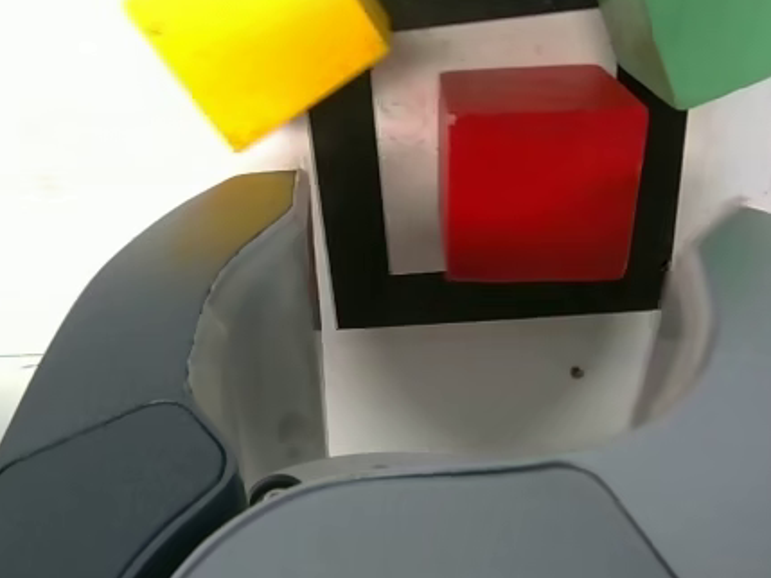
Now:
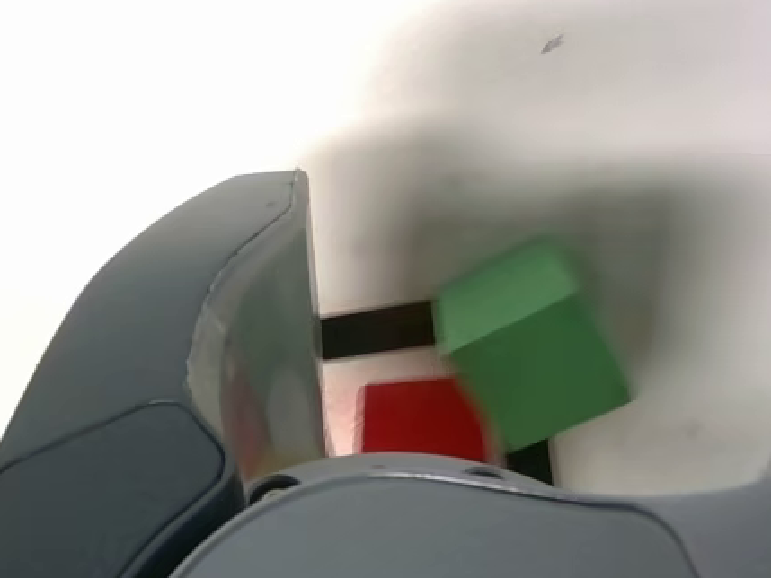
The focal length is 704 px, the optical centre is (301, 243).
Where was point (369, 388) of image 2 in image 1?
[455, 75]
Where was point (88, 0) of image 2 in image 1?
out of view
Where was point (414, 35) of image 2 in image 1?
out of view
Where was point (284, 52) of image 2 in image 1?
out of view
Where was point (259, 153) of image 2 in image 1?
out of view
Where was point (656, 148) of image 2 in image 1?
out of view
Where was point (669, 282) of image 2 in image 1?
out of view
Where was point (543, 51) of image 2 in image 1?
out of view
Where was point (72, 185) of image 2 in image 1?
out of view
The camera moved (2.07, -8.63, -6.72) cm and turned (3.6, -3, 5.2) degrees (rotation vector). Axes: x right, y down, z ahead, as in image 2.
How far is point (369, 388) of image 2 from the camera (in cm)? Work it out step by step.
Same point in image 1: (455, 75)
Lens distortion: small
With the camera's turn undone = (455, 75) rotated by (-3.6, 3, -5.2) degrees = (478, 104)
Shift in y = 104 - 388 = -284 px
Pixels from centre = 104 - 243 = -139 px
Depth = (focal length * move down - pixels from centre * move ahead) / shift = (704 * (-8.63) - (-139) * (-6.72)) / (-284) = (-6075.52 - 934.08) / (-284) = -7009.6 / (-284) = 24.7 cm
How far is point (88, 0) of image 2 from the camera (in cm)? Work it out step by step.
Same point in image 1: out of view, so can't triangulate
Estimated depth ~ 20.4 cm
